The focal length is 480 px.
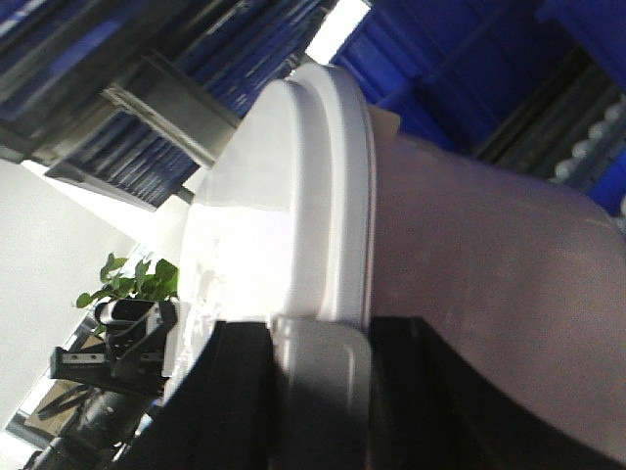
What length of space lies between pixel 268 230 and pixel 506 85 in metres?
0.764

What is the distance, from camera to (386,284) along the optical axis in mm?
134

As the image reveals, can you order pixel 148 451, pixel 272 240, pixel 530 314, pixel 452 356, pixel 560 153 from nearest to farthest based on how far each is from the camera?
pixel 148 451
pixel 452 356
pixel 272 240
pixel 530 314
pixel 560 153

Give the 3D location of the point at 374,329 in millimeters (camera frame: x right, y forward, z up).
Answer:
(13, 104, -23)

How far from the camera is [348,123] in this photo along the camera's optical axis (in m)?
0.130

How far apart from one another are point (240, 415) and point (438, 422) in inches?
1.27

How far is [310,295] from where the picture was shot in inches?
4.33

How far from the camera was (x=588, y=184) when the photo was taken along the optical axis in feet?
1.880

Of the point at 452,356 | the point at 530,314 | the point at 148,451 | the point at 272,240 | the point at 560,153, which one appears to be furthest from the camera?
the point at 560,153

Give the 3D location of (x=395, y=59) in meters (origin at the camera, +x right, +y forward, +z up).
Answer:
(0.137, 0.822, 0.270)

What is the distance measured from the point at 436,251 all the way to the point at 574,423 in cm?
7.4

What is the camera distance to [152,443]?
0.074 metres

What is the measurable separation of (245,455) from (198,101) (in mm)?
662

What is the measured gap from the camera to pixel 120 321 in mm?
434

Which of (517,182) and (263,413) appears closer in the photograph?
(263,413)

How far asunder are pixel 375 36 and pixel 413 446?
82.5 centimetres

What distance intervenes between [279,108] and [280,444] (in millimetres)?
94

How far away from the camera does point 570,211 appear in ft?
0.597

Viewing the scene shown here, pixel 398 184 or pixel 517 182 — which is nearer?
pixel 398 184

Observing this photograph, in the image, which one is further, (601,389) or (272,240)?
(601,389)

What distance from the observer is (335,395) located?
0.311 feet

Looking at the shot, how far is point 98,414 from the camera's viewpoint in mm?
458

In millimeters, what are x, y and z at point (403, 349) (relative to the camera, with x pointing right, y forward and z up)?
(18, 97, -26)
